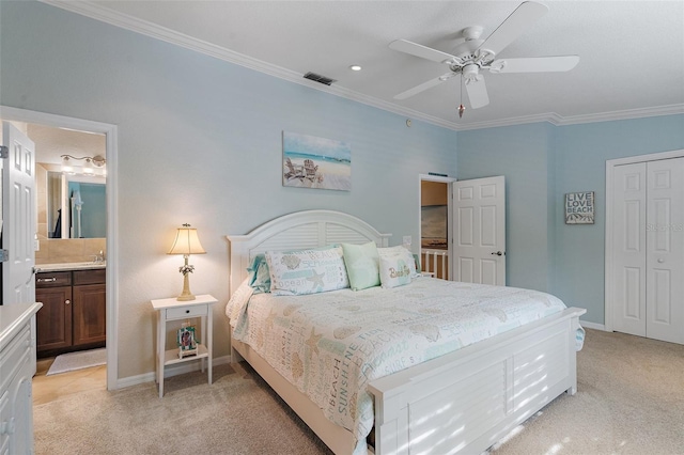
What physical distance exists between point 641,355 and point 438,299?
8.61 feet

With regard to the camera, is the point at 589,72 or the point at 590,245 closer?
the point at 589,72

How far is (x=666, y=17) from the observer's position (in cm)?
237

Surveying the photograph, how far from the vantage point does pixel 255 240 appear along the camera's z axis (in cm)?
319

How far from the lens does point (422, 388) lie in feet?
5.12

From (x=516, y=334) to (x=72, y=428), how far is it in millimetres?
2787

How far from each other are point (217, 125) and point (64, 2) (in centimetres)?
125

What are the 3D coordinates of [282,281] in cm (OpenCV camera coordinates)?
(-46, 42, 265)

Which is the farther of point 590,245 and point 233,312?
point 590,245

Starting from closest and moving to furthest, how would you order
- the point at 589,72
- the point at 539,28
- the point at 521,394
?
the point at 521,394, the point at 539,28, the point at 589,72

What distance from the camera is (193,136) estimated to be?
9.63ft

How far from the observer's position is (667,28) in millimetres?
2496

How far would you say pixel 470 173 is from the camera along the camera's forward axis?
201 inches

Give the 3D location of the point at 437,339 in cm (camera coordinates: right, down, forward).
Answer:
(49, 57, 175)

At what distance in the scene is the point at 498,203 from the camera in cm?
472

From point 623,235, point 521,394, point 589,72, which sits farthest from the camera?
point 623,235

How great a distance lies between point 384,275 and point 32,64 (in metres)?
3.00

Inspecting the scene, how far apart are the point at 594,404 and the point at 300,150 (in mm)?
3229

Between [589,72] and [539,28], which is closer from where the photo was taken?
[539,28]

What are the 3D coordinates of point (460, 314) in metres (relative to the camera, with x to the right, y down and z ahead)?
(0.70, 0.52, 2.02)

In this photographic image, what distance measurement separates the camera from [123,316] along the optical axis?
2.67m

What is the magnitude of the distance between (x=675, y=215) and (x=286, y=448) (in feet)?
15.5

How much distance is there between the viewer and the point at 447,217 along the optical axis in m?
5.45
